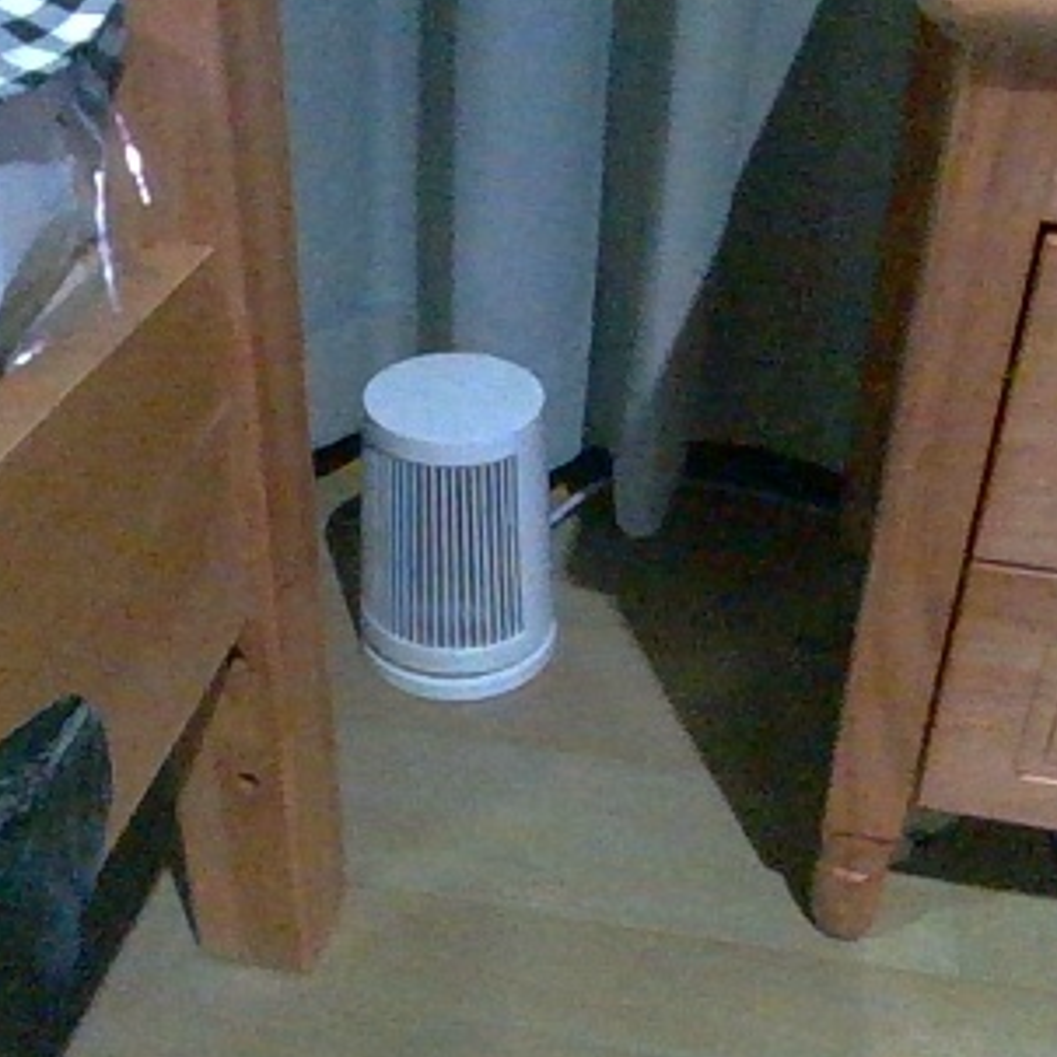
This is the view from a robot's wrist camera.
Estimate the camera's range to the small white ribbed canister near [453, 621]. About 87.2 cm.
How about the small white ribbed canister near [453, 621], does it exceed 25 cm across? no
